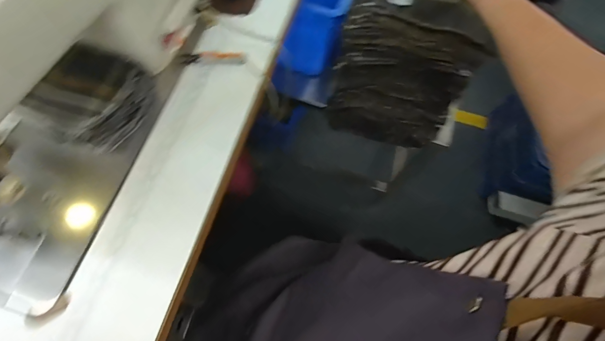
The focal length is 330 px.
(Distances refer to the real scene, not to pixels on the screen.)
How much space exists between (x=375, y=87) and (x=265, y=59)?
0.787 ft

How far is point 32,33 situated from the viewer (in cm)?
28.1

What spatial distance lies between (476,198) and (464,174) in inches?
3.47

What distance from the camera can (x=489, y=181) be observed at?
46.75 inches

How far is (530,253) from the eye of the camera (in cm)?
24.9

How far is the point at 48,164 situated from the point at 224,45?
0.32 meters

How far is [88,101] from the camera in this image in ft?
1.30

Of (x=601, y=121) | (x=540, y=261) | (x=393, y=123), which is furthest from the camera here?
(x=393, y=123)

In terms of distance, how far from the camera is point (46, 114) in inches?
15.15

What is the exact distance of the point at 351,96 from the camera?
694 mm

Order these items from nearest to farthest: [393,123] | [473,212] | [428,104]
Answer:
[428,104], [393,123], [473,212]

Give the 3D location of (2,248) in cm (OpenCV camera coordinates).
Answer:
(-35.1, 9.0, 36.5)

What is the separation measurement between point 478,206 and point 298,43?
85.2 centimetres

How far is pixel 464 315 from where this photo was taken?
0.716ft

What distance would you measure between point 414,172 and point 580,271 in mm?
1085

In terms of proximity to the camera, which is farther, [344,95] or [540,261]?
[344,95]

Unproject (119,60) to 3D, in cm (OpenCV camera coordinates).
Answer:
(-24.4, -14.6, 42.1)

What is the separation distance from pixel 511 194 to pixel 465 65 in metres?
0.72

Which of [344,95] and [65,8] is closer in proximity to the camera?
[65,8]

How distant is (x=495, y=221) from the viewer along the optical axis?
46.09 inches

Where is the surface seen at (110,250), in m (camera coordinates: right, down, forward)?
(-0.238, 0.098, 0.398)

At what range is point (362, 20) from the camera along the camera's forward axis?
0.57 metres

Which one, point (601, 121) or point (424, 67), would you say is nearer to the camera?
point (601, 121)
